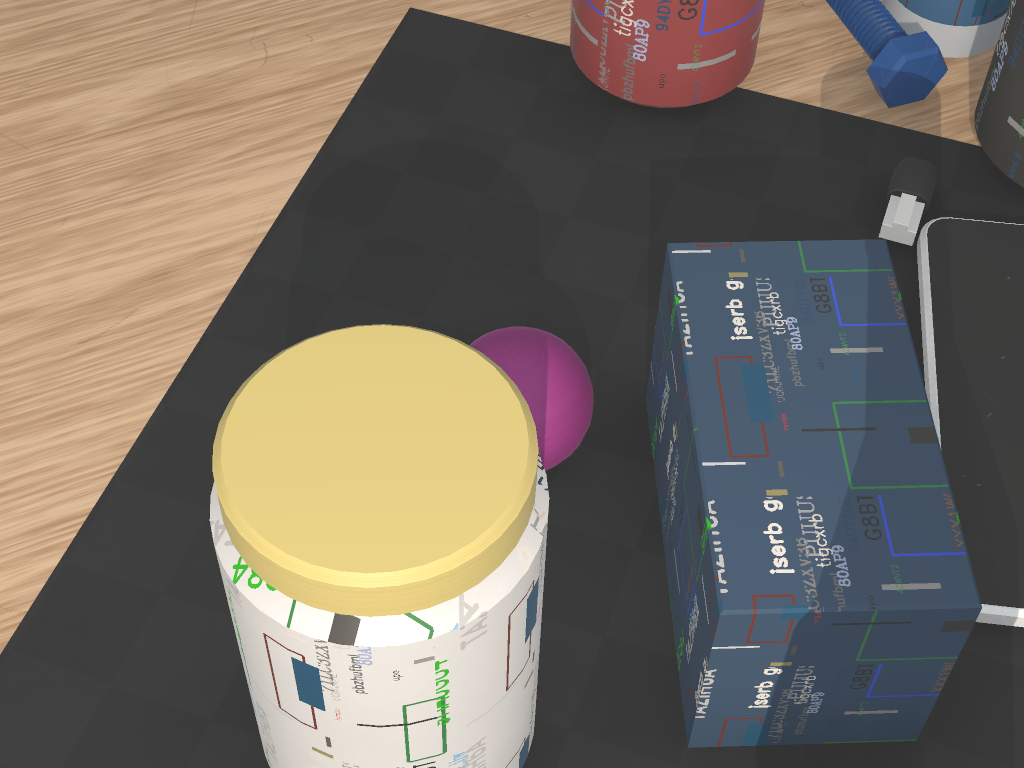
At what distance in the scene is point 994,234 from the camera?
524 millimetres

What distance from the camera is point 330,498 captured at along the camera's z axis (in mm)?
310

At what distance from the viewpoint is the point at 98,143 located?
55.7 cm

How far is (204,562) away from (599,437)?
12.4 centimetres

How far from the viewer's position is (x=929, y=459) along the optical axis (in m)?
0.388

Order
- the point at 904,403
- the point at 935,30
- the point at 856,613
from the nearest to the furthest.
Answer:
the point at 856,613 < the point at 904,403 < the point at 935,30

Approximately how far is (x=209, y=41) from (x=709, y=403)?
11.37 inches

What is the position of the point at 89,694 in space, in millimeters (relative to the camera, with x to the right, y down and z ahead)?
(-114, 84, 422)

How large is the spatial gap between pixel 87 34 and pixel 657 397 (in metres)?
0.279

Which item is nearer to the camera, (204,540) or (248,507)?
(248,507)

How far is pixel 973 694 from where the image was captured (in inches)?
16.80

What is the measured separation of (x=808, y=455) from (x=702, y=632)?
0.051 metres

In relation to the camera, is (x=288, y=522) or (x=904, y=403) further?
(x=904, y=403)

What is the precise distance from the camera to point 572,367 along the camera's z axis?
0.446 meters

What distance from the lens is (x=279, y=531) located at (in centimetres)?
30.5

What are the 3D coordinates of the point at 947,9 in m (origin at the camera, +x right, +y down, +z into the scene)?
(0.161, -0.138, 0.578)

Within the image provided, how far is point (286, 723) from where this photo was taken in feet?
1.167
